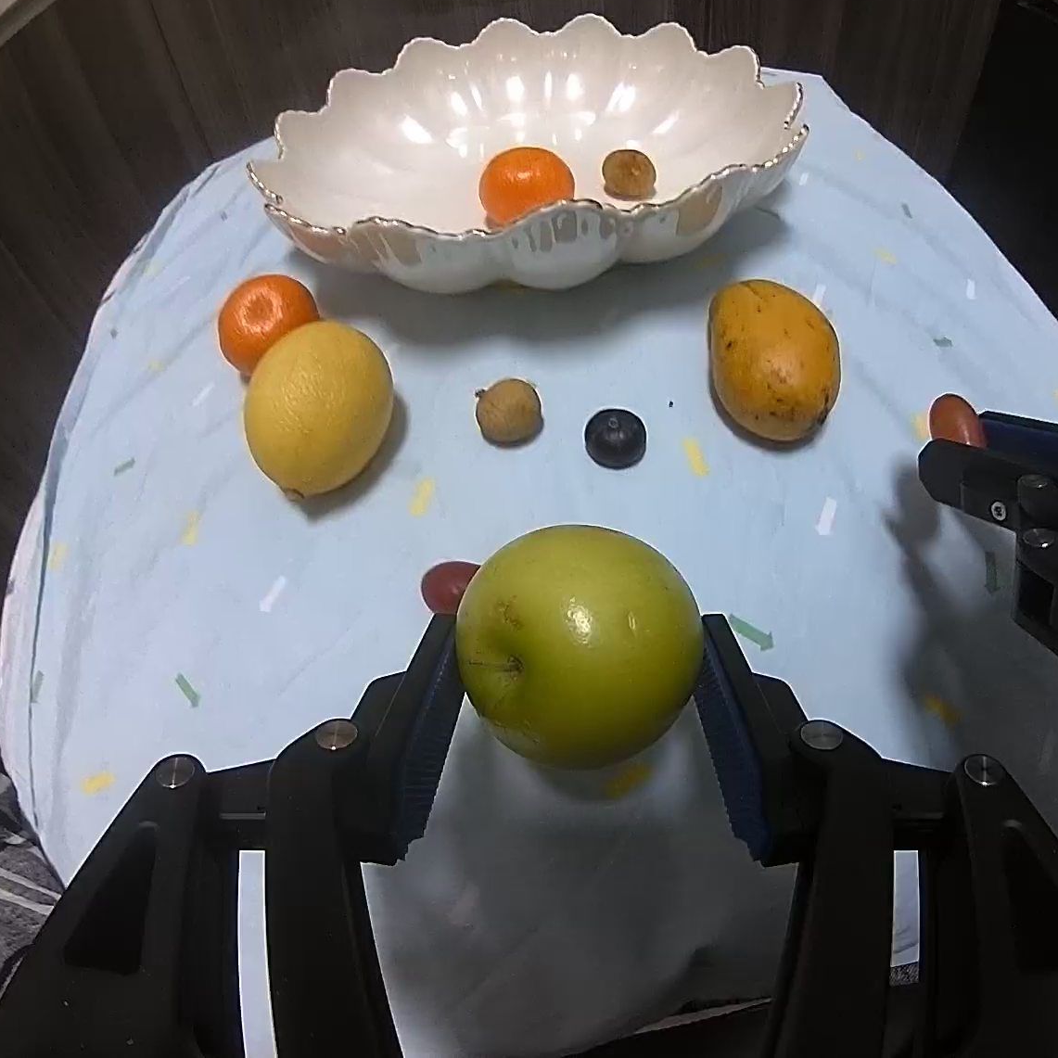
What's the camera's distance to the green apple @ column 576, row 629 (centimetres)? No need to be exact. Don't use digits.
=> nine centimetres
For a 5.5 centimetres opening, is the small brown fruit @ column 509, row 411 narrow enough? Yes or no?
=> yes
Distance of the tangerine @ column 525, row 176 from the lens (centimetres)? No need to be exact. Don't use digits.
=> twenty-four centimetres
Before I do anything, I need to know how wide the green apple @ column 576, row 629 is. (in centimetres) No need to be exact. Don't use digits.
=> four centimetres
